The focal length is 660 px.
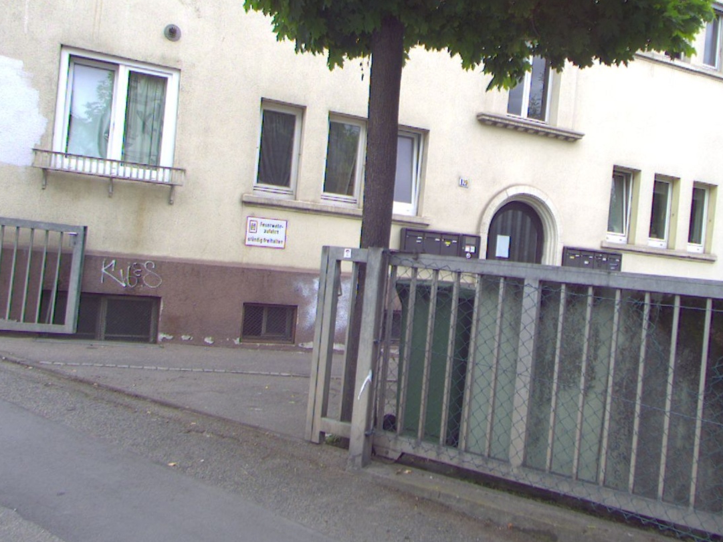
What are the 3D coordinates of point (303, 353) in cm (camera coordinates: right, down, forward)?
(-69, 97, 820)

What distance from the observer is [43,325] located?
24.3 ft

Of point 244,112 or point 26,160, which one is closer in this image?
point 26,160

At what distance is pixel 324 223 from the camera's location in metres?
8.37

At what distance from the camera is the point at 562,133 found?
9.42 m

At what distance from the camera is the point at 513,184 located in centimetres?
928

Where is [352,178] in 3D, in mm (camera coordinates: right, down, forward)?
(-107, -1202, 8950)

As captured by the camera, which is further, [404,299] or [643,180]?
[643,180]

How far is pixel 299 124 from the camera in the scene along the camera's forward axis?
838 centimetres

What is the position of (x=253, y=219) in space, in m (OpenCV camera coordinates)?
(-1.29, -0.59, 8.05)

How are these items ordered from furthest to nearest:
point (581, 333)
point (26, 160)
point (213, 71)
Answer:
point (213, 71), point (26, 160), point (581, 333)

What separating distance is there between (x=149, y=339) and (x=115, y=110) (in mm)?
2503

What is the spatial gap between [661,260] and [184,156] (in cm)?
745

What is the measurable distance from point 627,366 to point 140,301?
5.96 metres

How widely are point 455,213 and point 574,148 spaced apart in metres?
2.23

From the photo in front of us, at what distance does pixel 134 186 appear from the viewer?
7606 mm

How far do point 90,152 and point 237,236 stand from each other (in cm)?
181

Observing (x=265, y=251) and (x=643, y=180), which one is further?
(x=643, y=180)

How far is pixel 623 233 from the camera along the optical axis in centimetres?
1025

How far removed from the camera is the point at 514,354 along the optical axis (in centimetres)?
358

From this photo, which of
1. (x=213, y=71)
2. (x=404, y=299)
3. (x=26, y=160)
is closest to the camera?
(x=404, y=299)

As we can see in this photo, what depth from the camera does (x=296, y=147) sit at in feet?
27.5

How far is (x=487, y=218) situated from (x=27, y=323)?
18.7ft
